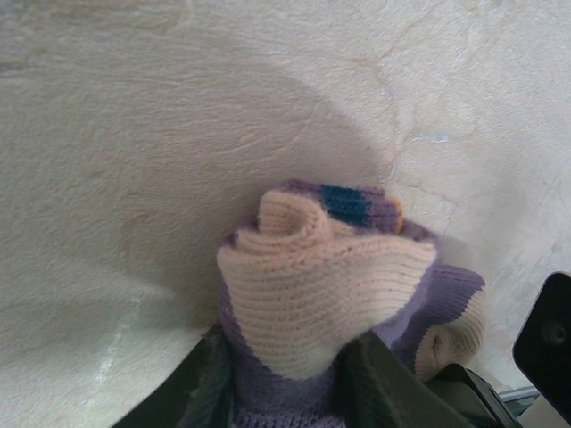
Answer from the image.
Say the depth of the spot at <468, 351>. It's about 155 mm away.
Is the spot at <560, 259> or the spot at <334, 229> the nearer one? The spot at <334, 229> is the nearer one.
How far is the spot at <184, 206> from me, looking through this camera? Somewhere near 82 mm.
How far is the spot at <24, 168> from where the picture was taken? Depth: 63 mm.
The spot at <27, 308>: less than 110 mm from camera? yes
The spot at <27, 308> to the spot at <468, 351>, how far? 167 mm
